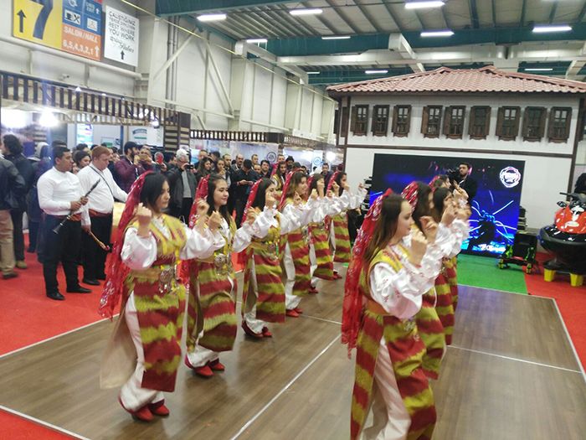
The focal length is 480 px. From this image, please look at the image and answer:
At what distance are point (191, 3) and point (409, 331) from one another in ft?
37.6

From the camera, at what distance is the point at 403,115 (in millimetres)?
10242

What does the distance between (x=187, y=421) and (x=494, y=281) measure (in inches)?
230

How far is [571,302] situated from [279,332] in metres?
4.22

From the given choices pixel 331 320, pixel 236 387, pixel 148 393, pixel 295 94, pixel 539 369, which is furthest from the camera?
pixel 295 94

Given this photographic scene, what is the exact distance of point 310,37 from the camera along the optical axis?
14930 millimetres

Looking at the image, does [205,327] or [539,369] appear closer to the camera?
[205,327]

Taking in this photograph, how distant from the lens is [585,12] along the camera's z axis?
38.9 feet

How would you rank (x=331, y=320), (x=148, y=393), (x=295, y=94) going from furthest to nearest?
(x=295, y=94) > (x=331, y=320) > (x=148, y=393)

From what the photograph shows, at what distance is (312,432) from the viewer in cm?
283

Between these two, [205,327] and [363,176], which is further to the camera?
[363,176]

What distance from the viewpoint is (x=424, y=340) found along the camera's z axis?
304cm

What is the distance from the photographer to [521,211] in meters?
8.95

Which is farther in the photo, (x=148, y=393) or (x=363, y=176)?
(x=363, y=176)

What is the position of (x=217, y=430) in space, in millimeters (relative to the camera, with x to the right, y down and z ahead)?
(-439, 1218, 2771)

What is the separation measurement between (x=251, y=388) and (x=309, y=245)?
2.30 metres

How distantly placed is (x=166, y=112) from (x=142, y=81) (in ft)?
11.1

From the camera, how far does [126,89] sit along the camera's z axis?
12477 mm

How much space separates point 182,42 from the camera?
44.9 ft

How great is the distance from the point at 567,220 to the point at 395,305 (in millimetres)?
6584

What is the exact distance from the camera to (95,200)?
535 centimetres

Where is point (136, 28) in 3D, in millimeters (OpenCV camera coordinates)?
(-3976, -4882, 12180)

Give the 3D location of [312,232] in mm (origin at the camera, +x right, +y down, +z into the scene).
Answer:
(226, 144, 5496)
